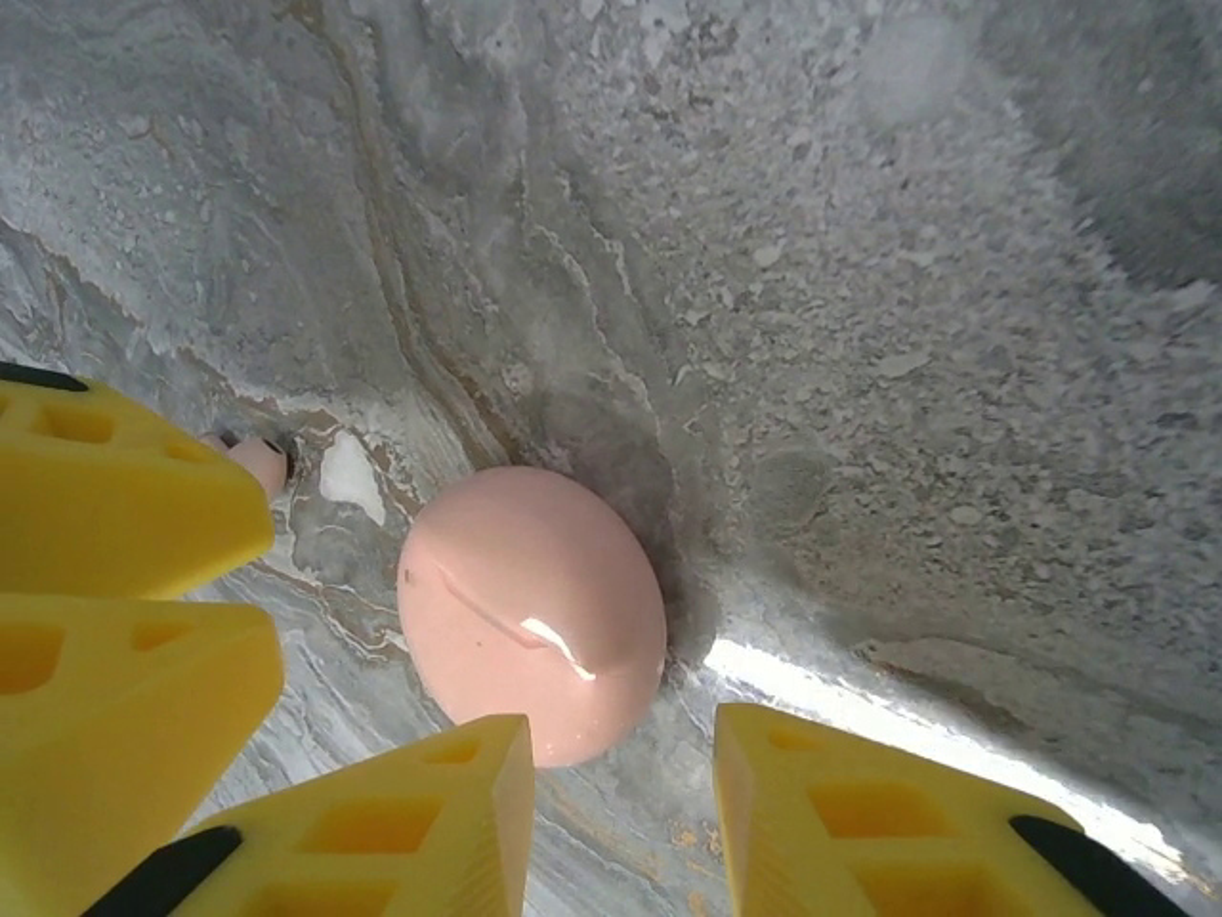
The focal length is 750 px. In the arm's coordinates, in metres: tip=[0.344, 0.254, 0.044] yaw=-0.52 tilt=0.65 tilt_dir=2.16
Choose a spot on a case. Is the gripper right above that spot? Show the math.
Case: pixel (537, 612)
Spot straight below the gripper: (723, 658)
Offset right in the picture ≈ -0.018 m
Offset up in the picture ≈ 0.012 m
Picture right, in the arm's axes = (cos(yaw), sin(yaw)) = (cos(-0.52), sin(-0.52)) = (0.868, -0.497)
Picture up, in the arm's axes = (-sin(yaw), cos(yaw)) = (0.497, 0.868)
Move = offset right · picture right + offset up · picture up = -0.018 · (0.868, -0.497) + 0.012 · (0.497, 0.868) = (-0.010, 0.019) m
Goal = tip + move = (0.344, 0.254) + (-0.010, 0.019) = (0.334, 0.273) m
Distance to move = √((-0.010)² + 0.019²) = 0.021 m
Lined up (within 0.02 m)? 0.021 ≥ 0.02, so no
